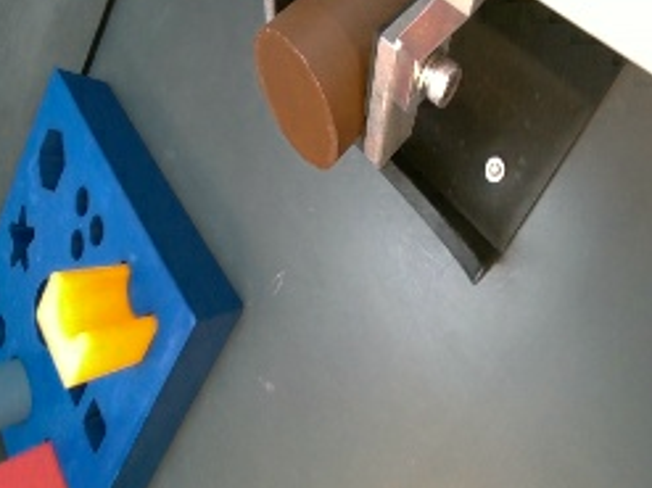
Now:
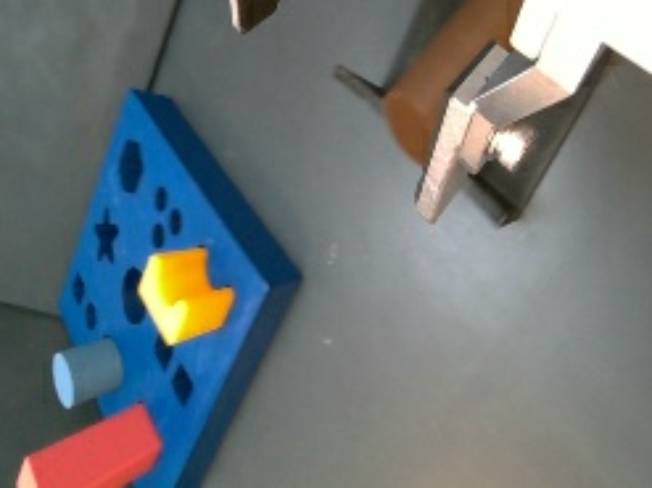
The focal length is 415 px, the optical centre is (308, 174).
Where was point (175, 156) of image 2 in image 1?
[100, 153]
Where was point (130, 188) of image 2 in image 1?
[50, 185]
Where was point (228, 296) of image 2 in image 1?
[149, 327]
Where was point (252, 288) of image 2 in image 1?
[177, 320]
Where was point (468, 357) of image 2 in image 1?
[431, 424]
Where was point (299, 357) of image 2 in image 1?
[236, 400]
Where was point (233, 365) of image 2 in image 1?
[153, 409]
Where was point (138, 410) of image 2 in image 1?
[44, 450]
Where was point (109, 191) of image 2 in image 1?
[27, 185]
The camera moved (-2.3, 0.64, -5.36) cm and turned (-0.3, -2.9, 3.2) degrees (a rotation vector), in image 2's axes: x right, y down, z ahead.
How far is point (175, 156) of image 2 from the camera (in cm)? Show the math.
Same point in image 1: (100, 153)
Lens distortion: small
With the camera's turn undone = (100, 153) rotated by (0.3, 2.9, -3.2) degrees = (125, 162)
Parallax in x = 125 - 175 = -50 px
Pixels from centre = 125 - 308 = -183 px
Depth = (focal length · move right - pixels from centre · move ahead) / parallax = (415 · (-2.3) - (-183) · (-5.36)) / (-50) = (-954.5 - 980.88) / (-50) = -1935.38 / (-50) = 38.7 cm
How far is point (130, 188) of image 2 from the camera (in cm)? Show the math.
Same point in image 1: (50, 185)
Lens distortion: small
With the camera's turn undone = (50, 185) rotated by (0.3, 2.9, -3.2) degrees = (79, 196)
Parallax in x = 79 - 130 = -51 px
Pixels from centre = 79 - 308 = -229 px
Depth = (focal length · move right - pixels from centre · move ahead) / parallax = (415 · (-2.3) - (-229) · (-5.36)) / (-51) = (-954.5 - 1227.44) / (-51) = -2181.94 / (-51) = 42.8 cm
